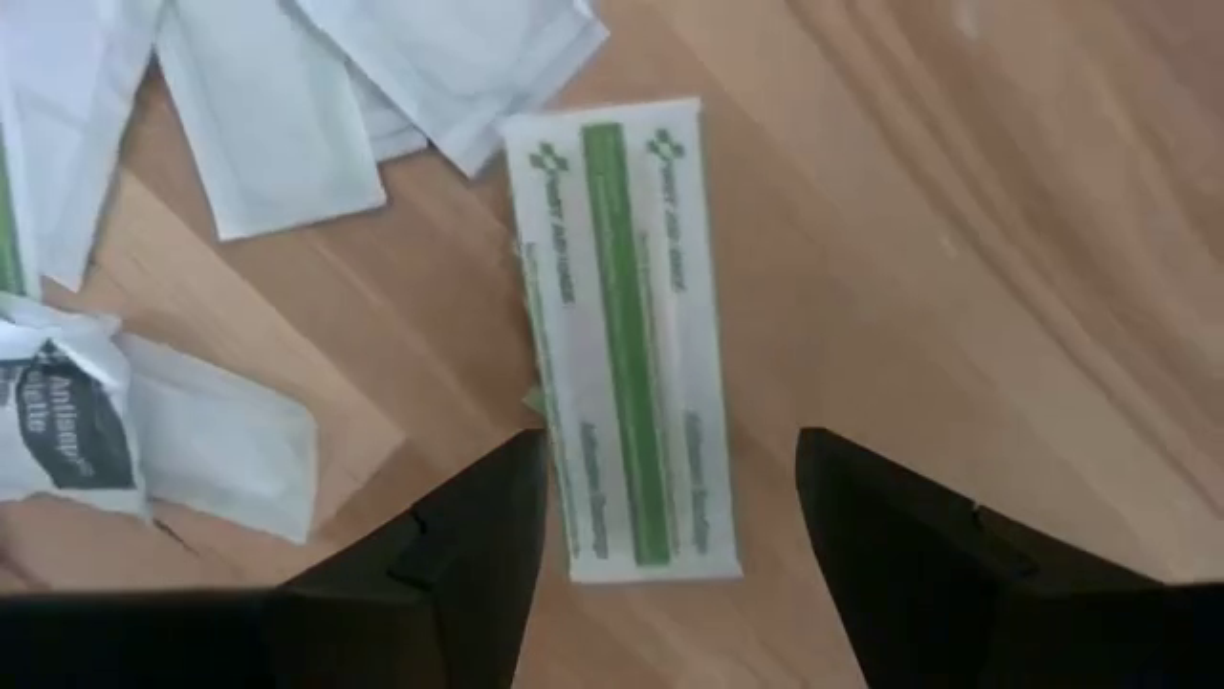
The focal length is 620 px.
Input: Is the green-and-white packet at (605, 163) narrow enough to fit between gripper fingers opened all the way to 8.3 centimeters? Write 1 for yes and 0 for no.
Output: 1
Input: Picture-wise, does getting the green-and-white strip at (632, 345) to the blank white packet at (469, 60) require moving it down or up?
Output: up
